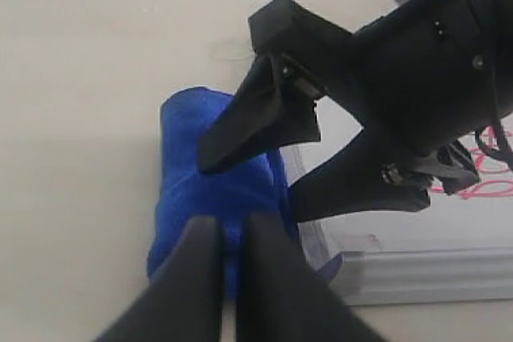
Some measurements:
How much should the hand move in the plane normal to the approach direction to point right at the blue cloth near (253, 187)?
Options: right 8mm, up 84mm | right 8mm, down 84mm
right 8mm, down 84mm
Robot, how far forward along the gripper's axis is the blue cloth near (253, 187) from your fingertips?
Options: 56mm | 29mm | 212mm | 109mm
212mm
